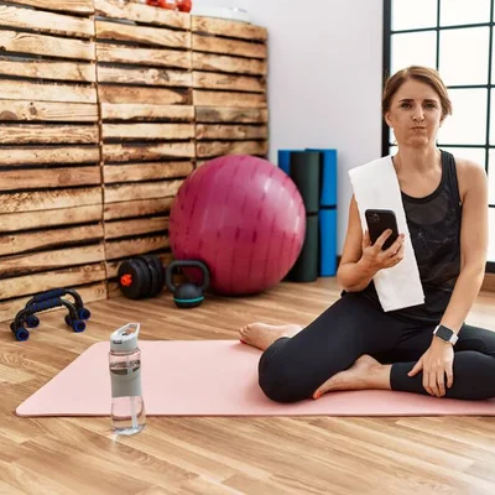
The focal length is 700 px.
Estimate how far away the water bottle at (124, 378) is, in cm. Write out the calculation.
Edge pixels: (123, 325), (129, 434)
Physical span ~ 28.2 cm
Span in the image = sqrt((129 - 123)**2 + (434 - 325)**2) = 109 px
Depth = focal length * physical span / span in the image = 700 * 28.2 / 109 = 181.1 cm
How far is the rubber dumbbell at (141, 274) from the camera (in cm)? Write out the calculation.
Edge pixels: (117, 277), (165, 277)
Physical span ~ 23.1 cm
Span in the image = 165 - 117 = 48 px
Depth = focal length * physical span / span in the image = 700 * 23.1 / 48 = 336.9 cm
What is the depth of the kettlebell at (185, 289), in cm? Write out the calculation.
Edge pixels: (187, 259), (187, 308)
Physical span ~ 22.2 cm
Span in the image = 308 - 259 = 49 px
Depth = focal length * physical span / span in the image = 700 * 22.2 / 49 = 317.1 cm
